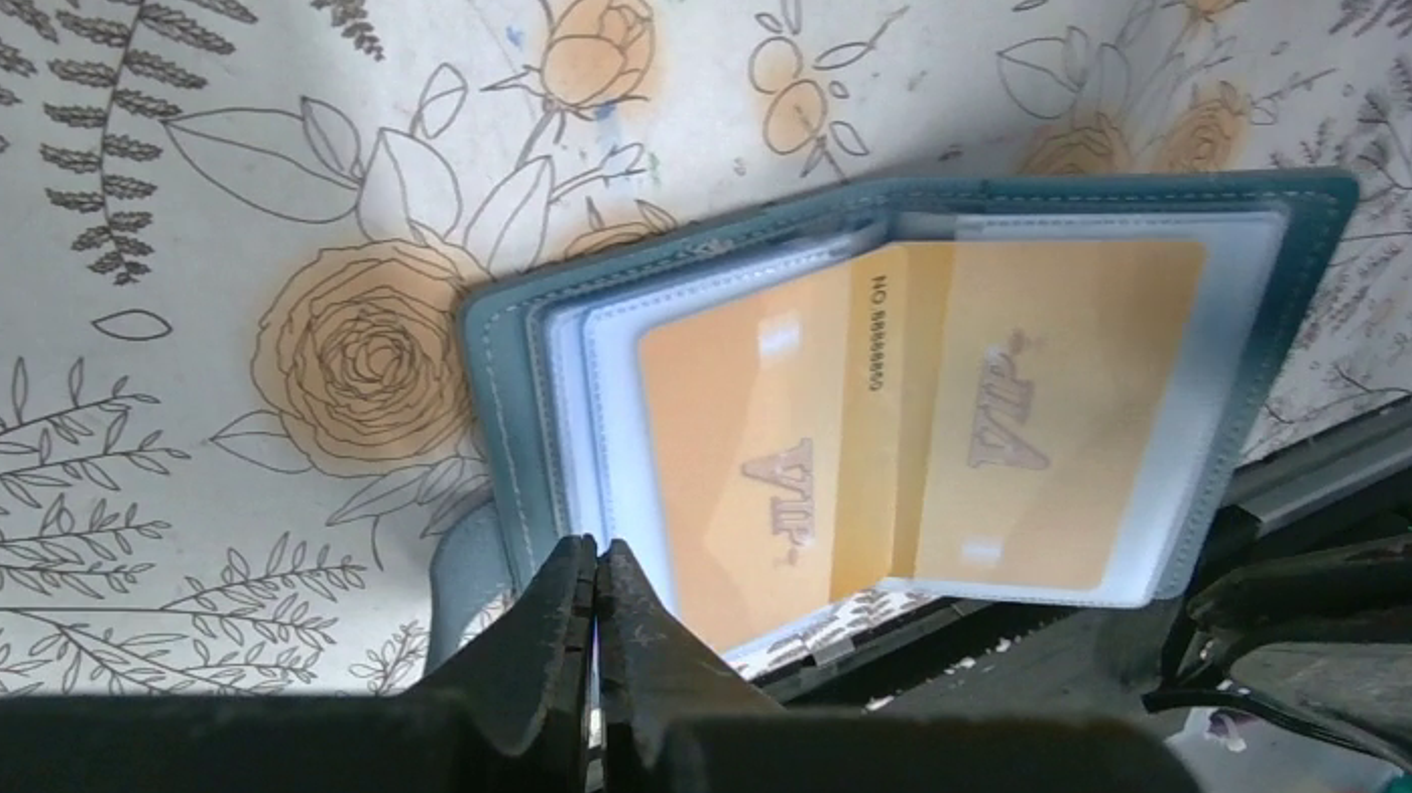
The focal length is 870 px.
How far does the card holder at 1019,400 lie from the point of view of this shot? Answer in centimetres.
17.3 cm
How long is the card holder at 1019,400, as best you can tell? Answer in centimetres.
14.7 cm
